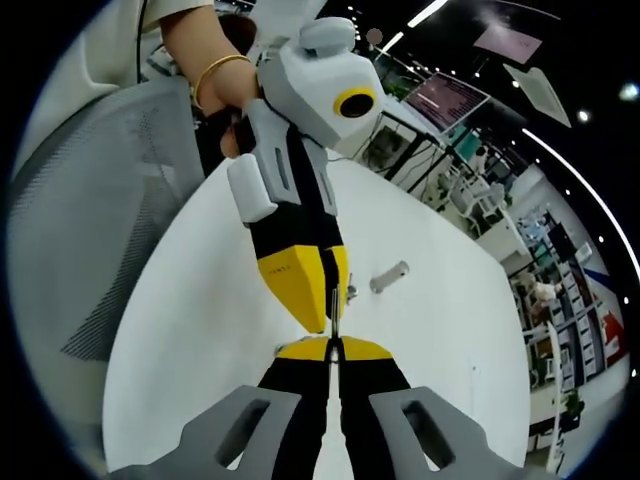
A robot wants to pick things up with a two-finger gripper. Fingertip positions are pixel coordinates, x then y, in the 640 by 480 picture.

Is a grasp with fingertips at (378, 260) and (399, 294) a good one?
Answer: Yes

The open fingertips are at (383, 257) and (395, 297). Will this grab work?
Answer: Yes

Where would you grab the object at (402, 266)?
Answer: [[379, 272], [400, 281]]

